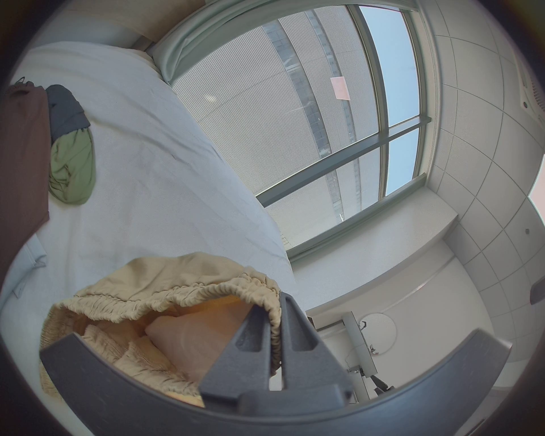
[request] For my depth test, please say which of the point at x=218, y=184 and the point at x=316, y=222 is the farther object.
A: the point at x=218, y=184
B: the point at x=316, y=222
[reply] B
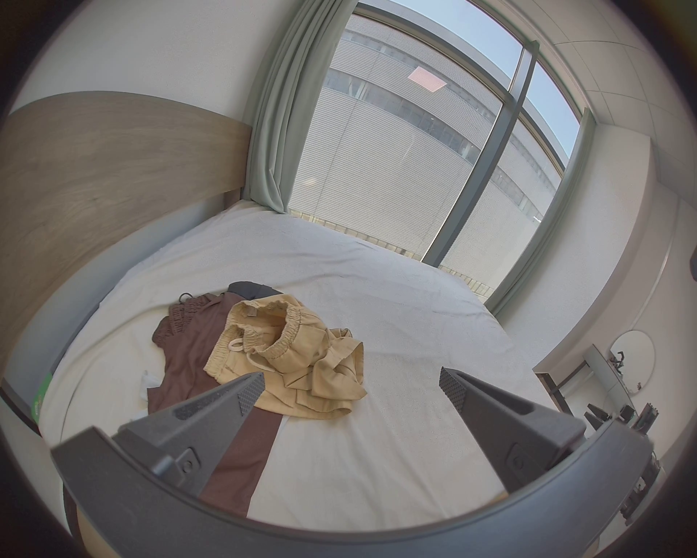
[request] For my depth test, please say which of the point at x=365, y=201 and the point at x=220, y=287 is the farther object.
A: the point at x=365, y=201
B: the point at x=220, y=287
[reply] A
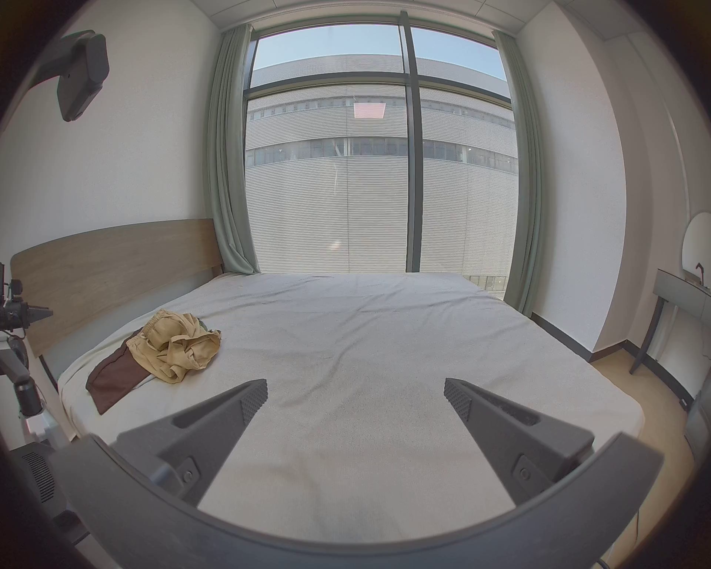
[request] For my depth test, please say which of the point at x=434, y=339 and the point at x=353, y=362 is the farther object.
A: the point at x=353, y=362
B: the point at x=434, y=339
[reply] B
